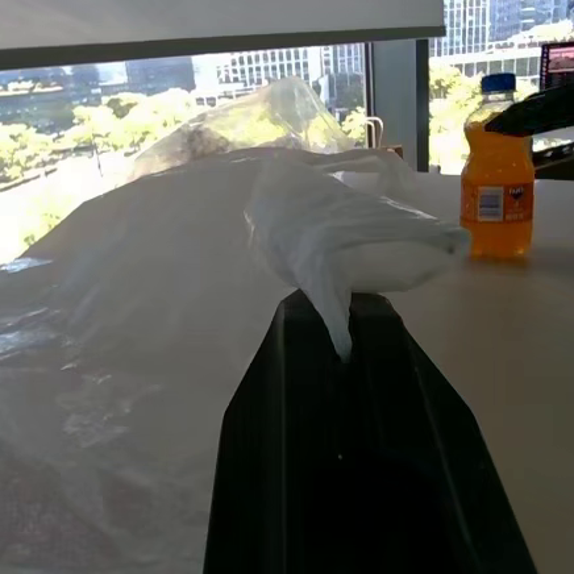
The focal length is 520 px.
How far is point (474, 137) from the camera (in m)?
0.44
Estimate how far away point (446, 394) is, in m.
0.07
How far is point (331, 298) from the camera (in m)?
0.07
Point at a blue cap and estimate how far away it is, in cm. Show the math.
Position in the image: (495, 83)
Endpoints: (480, 84), (514, 81)
Span in the image = sqrt((514 - 480)^2 + (84 - 81)^2) = 34 px
Real span: about 2.6 cm
Distance from the camera = focal length * real span / span in the image = 520 * 2.6 / 34 = 39.8 cm
